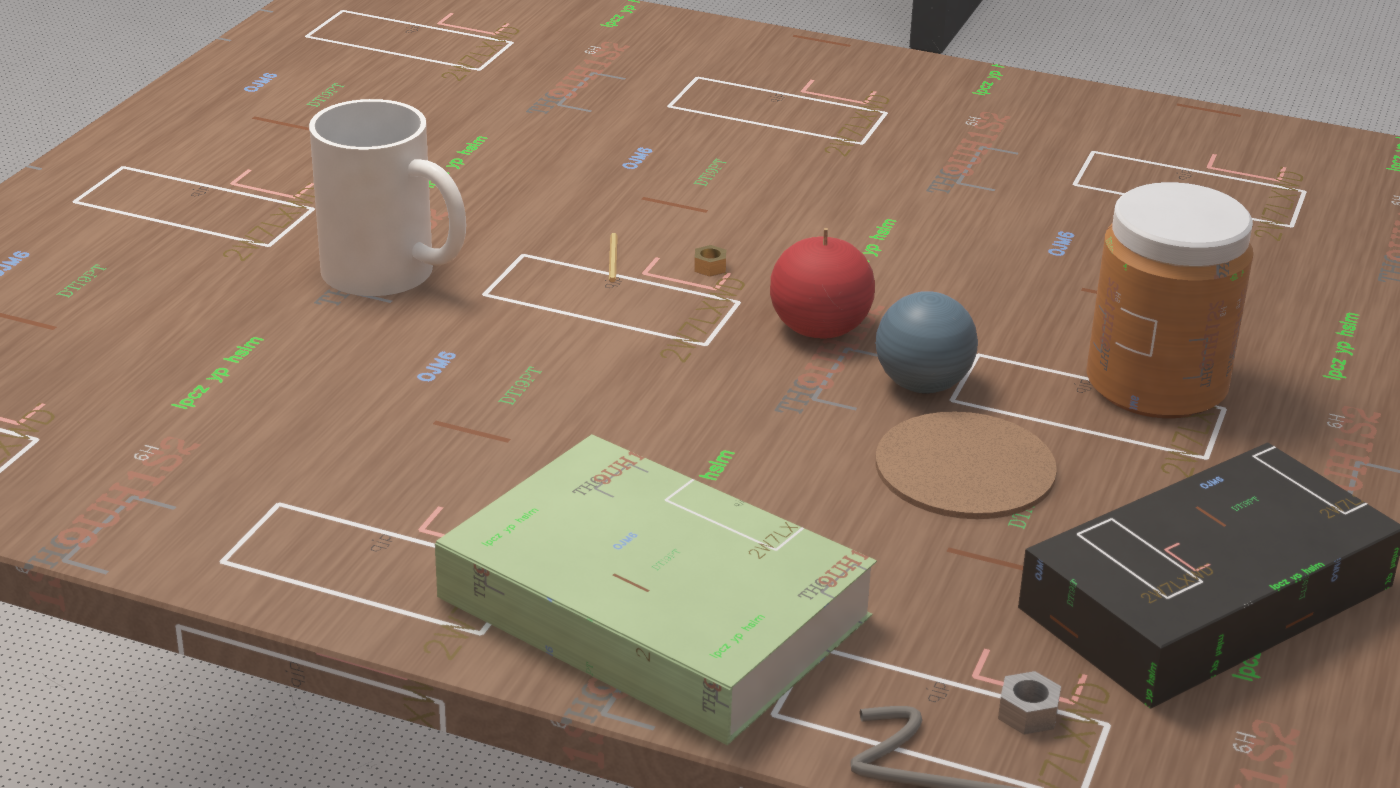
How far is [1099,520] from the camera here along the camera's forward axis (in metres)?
1.080

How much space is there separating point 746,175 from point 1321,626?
1.779 feet

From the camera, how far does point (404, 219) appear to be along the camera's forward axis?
1.302m

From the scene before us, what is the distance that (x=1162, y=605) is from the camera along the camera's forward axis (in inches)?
40.31

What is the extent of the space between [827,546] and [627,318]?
0.948 ft

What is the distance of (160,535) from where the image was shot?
111.3cm

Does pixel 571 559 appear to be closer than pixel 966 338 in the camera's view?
Yes

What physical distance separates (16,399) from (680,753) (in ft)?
1.509

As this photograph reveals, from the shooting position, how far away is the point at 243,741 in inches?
74.86

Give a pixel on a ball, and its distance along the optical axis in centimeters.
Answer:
(926, 342), 120.7 centimeters

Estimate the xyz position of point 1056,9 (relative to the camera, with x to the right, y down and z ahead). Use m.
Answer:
(0.535, -0.577, 3.323)

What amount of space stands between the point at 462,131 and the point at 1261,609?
697 mm

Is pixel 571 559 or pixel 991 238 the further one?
pixel 991 238

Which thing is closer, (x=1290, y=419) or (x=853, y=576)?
(x=853, y=576)

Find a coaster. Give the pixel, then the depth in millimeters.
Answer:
[965,465], 1177 millimeters

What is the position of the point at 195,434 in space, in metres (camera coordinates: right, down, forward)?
(-0.271, 0.022, 1.191)

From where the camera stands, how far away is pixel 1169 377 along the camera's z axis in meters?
1.207

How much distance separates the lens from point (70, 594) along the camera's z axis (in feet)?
3.567

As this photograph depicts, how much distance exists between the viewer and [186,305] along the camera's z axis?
1.306m
